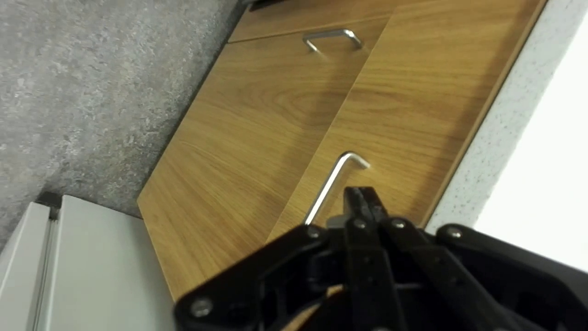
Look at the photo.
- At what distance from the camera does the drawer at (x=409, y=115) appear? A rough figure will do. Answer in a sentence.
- The image puts the drawer at (x=409, y=115) at a depth of 291 mm.
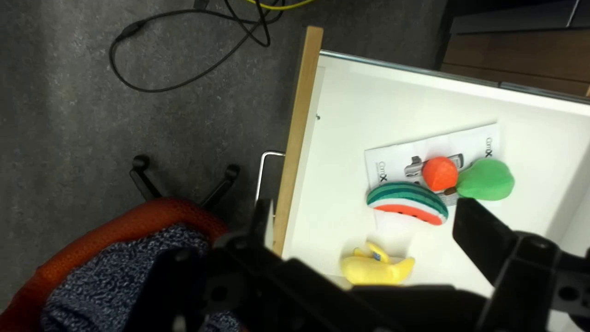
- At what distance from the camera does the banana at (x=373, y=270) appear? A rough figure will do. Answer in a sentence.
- The image puts the banana at (x=373, y=270) at a depth of 575 mm.
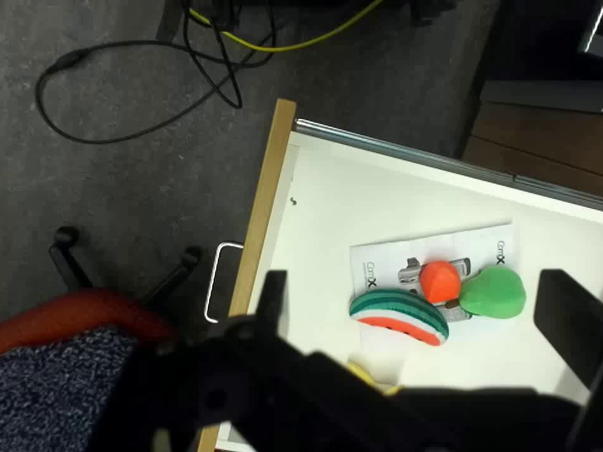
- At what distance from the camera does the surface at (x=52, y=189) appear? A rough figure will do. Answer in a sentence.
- The image puts the surface at (x=52, y=189) at a depth of 1279 mm.
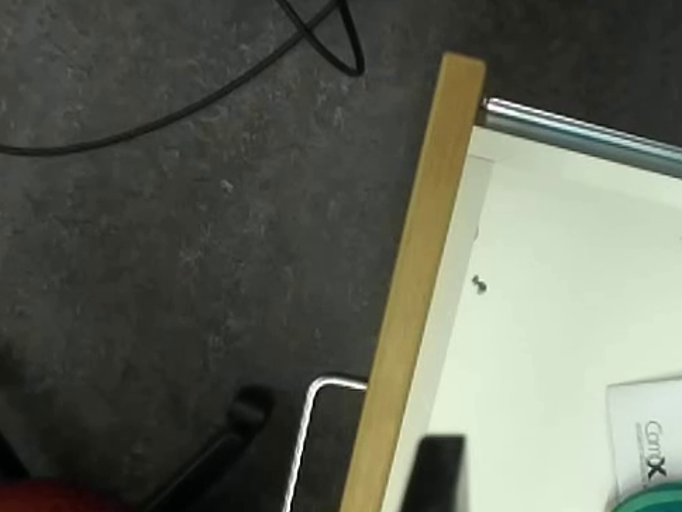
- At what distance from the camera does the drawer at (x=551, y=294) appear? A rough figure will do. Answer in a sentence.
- The image puts the drawer at (x=551, y=294) at a depth of 554 mm.
